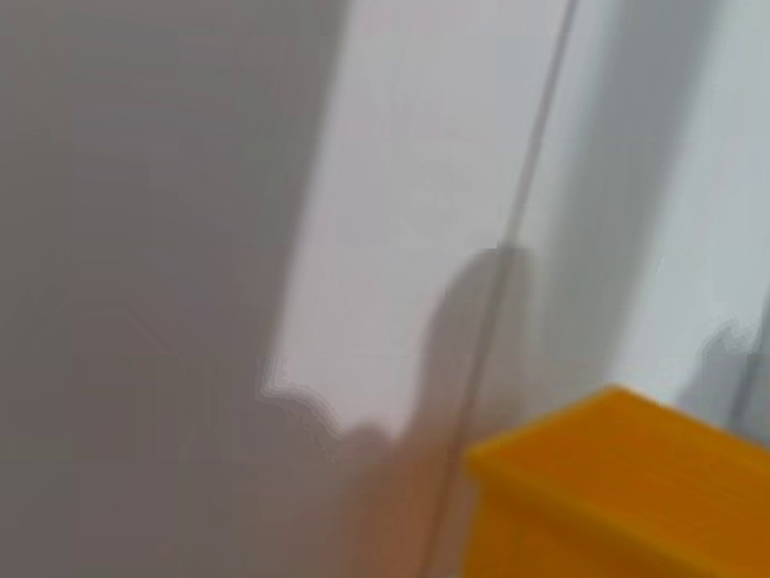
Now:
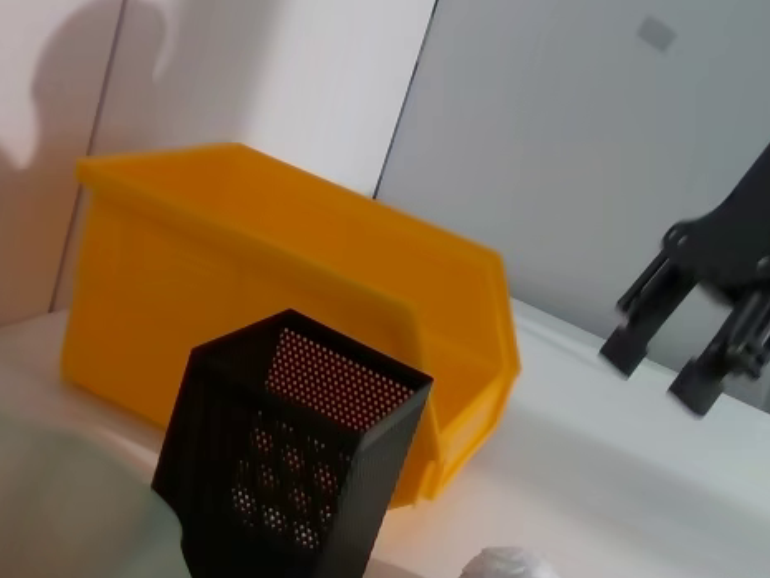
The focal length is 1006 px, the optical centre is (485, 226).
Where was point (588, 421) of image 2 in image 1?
out of view
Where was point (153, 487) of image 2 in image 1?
out of view
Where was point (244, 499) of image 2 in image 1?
out of view
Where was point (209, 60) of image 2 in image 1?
[578, 293]
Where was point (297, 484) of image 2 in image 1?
out of view
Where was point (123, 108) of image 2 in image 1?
[497, 361]
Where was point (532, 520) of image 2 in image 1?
out of view
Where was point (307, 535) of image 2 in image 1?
out of view
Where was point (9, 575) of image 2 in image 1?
out of view
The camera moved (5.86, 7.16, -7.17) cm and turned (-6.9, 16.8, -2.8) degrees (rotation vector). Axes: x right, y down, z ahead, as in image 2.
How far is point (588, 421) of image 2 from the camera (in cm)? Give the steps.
Match in image 1: out of view, so can't triangulate
Estimated depth ≈ 69.6 cm
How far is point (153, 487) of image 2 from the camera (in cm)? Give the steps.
Match in image 1: out of view, so can't triangulate
Estimated depth ≈ 37.0 cm
